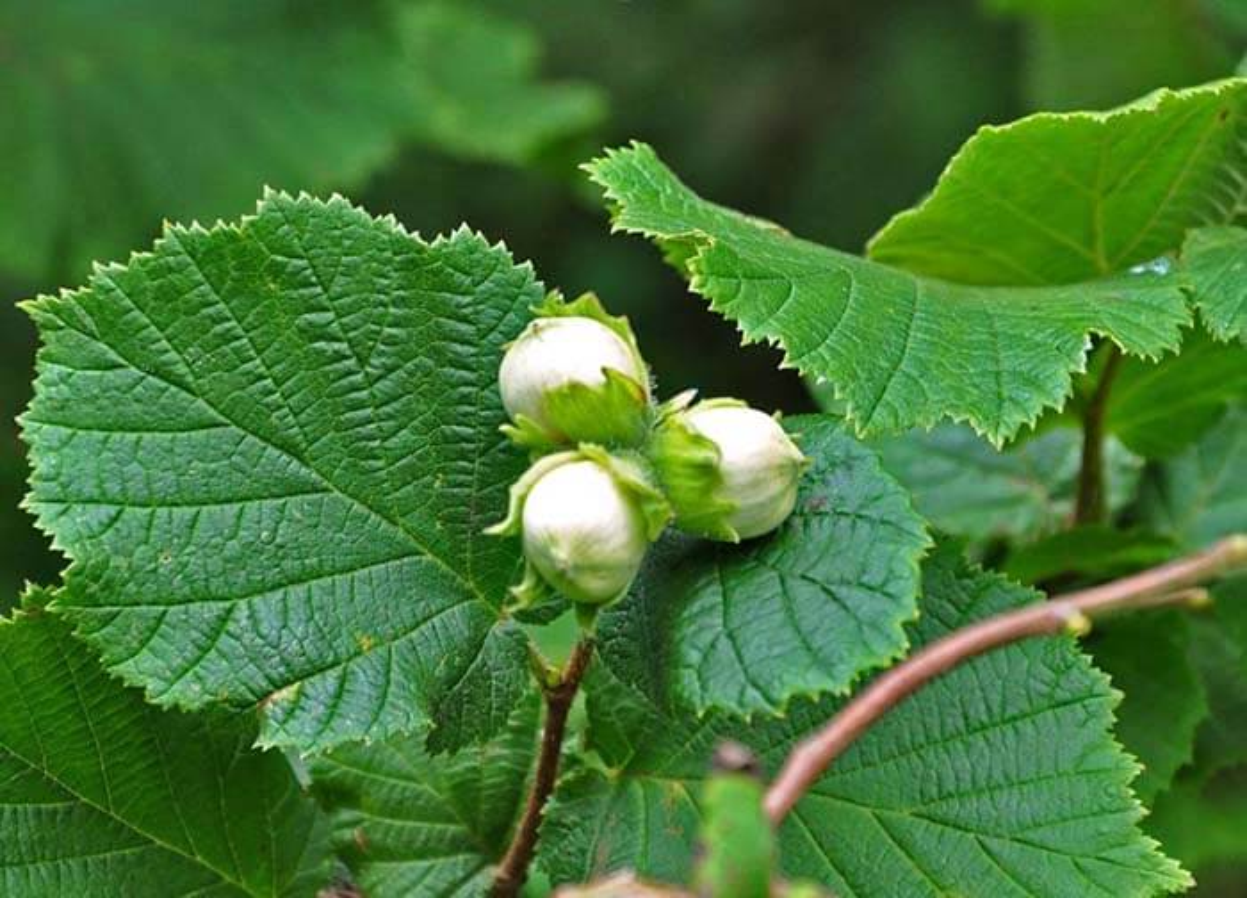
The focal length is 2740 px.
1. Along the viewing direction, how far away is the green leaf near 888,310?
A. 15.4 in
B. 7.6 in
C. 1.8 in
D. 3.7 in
A
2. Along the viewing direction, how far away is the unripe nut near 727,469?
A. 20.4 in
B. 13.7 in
B
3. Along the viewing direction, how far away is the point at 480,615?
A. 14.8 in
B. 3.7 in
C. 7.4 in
A
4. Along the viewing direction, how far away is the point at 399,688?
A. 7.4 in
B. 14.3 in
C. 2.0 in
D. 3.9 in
B
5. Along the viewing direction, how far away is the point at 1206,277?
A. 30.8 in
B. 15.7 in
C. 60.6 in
B
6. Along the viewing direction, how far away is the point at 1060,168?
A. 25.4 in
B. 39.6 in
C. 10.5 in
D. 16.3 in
D
